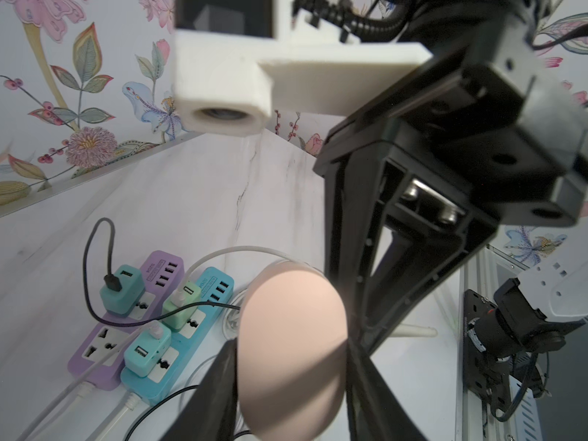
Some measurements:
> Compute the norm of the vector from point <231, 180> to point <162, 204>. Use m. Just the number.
0.155
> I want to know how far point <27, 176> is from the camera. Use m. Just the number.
0.414
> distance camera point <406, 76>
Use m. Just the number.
0.093
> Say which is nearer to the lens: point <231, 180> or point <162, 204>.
point <162, 204>
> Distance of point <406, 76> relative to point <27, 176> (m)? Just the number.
0.585
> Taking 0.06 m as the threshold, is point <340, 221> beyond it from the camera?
Yes.
